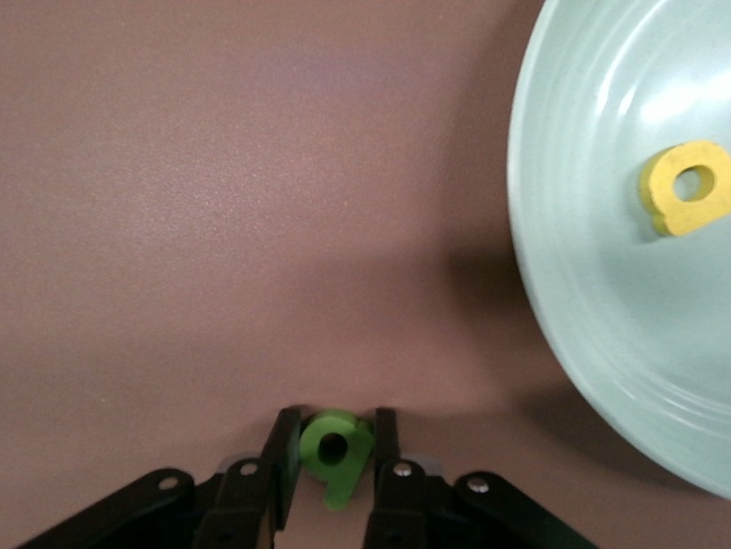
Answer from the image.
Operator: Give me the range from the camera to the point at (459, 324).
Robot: That's 15.1 centimetres.
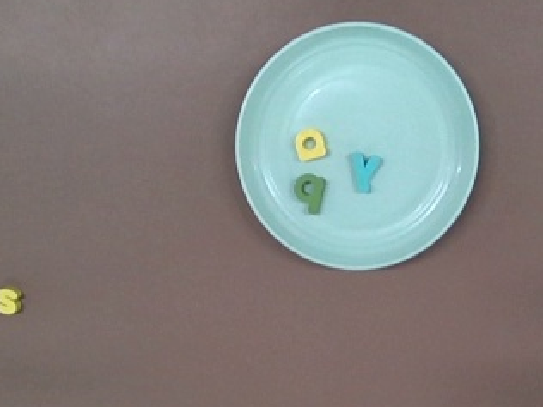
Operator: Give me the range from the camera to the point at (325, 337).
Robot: That's 59.6 centimetres.
